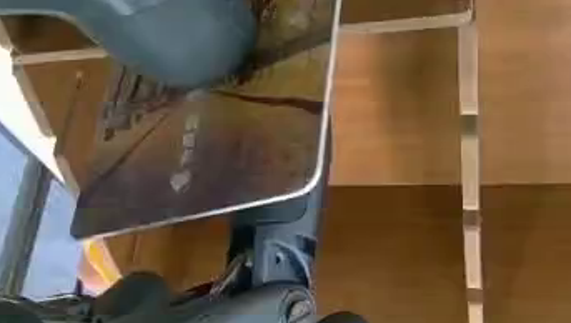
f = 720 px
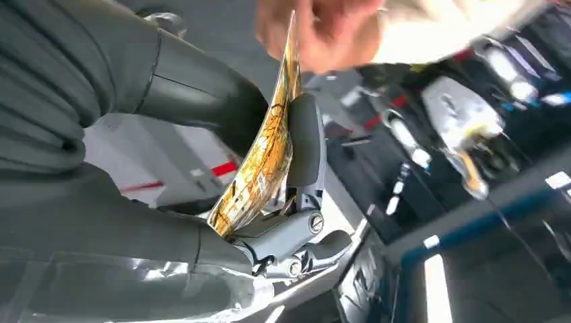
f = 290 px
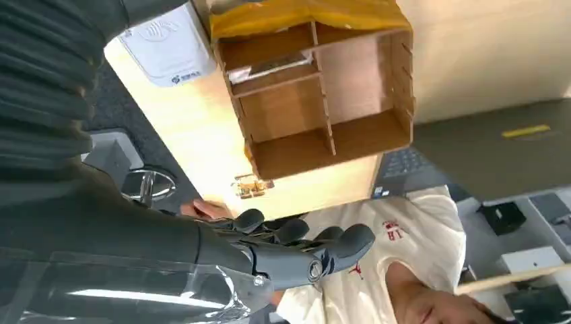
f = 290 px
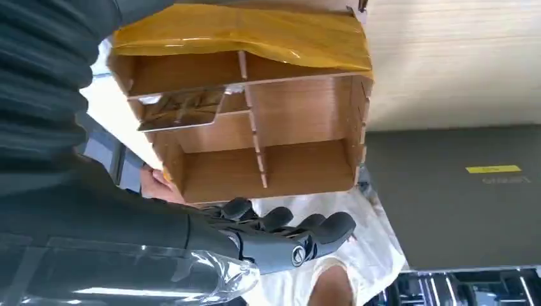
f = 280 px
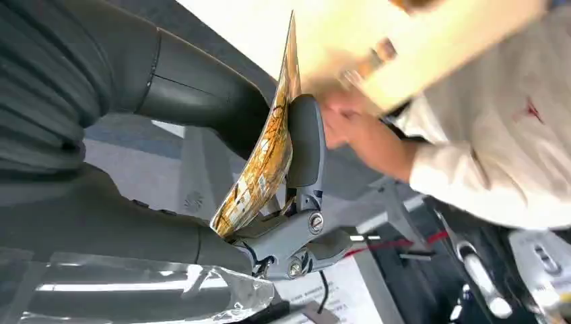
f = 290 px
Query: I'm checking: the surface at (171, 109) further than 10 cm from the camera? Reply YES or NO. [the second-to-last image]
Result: YES.
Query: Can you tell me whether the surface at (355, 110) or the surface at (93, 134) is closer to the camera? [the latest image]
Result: surface at (355, 110)
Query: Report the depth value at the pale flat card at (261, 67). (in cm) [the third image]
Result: 31.8
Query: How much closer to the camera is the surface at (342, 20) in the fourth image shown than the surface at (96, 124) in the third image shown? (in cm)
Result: 120.9
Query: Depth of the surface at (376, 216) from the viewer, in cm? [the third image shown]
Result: 74.2
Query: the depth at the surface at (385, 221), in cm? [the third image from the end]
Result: 73.2
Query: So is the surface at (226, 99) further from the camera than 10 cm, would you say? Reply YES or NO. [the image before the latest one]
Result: YES.
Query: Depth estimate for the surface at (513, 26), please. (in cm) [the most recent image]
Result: 48.7
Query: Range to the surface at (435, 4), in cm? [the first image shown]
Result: 13.3
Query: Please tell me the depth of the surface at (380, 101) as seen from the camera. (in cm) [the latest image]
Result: 54.2
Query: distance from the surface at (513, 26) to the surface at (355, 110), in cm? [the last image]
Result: 31.5
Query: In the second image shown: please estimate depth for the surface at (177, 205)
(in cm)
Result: 106.5
